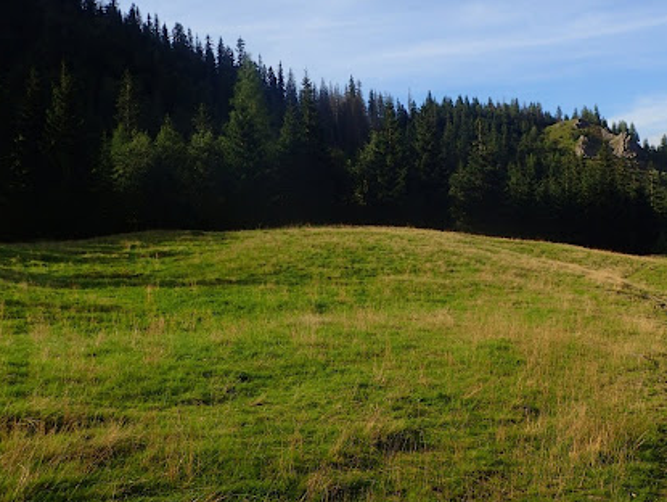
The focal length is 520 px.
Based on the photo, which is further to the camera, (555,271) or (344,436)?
(555,271)

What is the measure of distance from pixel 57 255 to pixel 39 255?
31.9 inches

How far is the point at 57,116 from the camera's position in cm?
5371

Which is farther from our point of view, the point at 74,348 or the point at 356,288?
the point at 356,288

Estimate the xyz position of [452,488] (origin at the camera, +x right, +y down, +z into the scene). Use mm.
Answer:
(1725, 3389, 7405)

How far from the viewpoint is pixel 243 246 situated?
34.0 m

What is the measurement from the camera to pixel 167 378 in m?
11.2

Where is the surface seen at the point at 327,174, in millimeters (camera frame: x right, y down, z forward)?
(-708, -10982, 73867)

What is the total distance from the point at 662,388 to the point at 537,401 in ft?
13.0

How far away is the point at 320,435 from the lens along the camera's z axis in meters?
8.73

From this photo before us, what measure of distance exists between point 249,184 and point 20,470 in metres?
58.3

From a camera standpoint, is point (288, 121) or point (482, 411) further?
point (288, 121)

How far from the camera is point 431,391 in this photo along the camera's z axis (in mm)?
11319

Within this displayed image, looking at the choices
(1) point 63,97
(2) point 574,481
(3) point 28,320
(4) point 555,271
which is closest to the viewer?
(2) point 574,481

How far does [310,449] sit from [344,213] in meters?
67.7

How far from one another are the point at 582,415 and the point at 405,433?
367 cm

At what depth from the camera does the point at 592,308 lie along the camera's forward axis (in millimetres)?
21809

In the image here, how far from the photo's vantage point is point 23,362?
450 inches

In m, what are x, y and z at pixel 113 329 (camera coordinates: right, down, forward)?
(-6.37, 2.25, 15.93)

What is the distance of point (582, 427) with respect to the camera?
9.32 metres

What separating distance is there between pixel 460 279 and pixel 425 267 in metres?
3.09

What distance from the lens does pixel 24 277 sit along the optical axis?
75.3 ft

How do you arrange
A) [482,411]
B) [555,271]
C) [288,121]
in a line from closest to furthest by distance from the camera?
[482,411] < [555,271] < [288,121]
